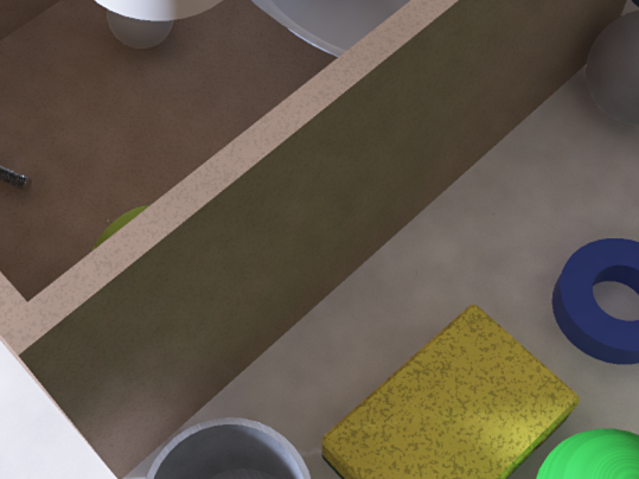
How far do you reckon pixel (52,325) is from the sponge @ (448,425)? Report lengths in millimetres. 208
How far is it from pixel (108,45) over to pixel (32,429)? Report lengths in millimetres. 259
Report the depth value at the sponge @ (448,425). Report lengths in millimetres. 425
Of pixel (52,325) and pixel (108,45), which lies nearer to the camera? pixel (52,325)
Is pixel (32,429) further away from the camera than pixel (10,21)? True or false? false
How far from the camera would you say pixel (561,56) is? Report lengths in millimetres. 519
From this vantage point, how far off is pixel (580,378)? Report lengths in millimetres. 466
